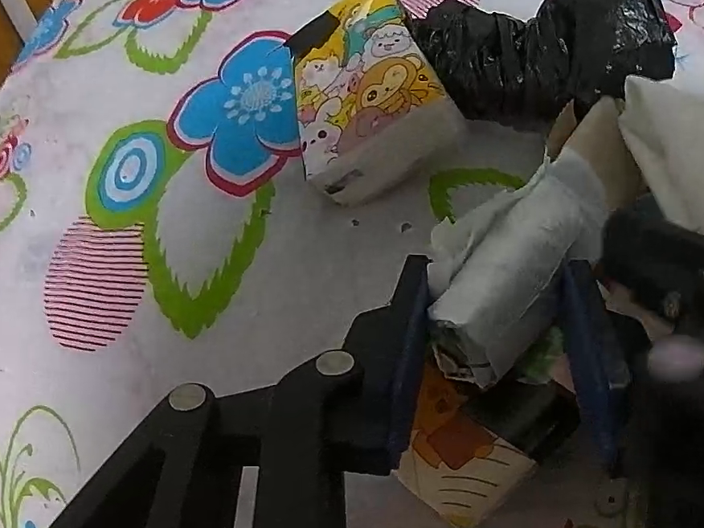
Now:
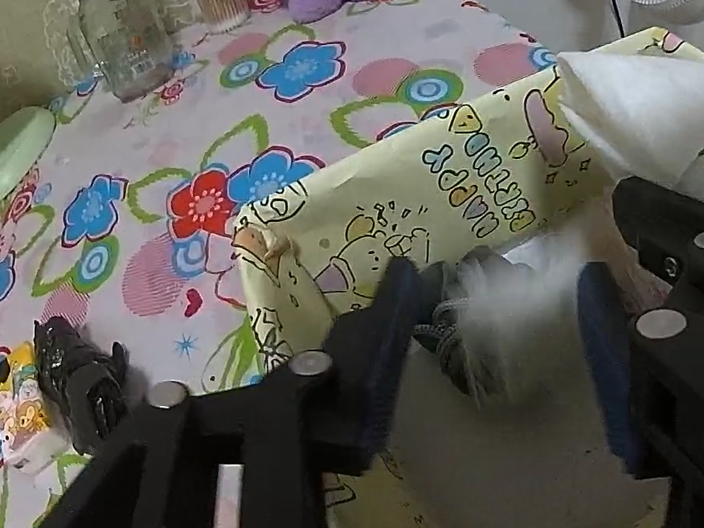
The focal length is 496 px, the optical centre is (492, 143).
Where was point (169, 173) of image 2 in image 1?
out of view
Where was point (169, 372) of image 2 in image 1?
hidden
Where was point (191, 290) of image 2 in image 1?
hidden
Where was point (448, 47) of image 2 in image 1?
out of view
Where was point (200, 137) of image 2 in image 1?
out of view
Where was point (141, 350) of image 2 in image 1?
hidden
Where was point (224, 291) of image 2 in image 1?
out of view
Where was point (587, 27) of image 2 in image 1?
out of view
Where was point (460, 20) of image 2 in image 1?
out of view
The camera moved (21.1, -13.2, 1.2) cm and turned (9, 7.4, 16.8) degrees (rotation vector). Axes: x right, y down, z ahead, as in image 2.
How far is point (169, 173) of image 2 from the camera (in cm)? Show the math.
Same point in image 1: out of view, so can't triangulate
Estimated depth ≈ 31.9 cm
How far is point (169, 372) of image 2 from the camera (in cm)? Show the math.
Same point in image 1: hidden, so can't triangulate
Estimated depth ≈ 20.0 cm
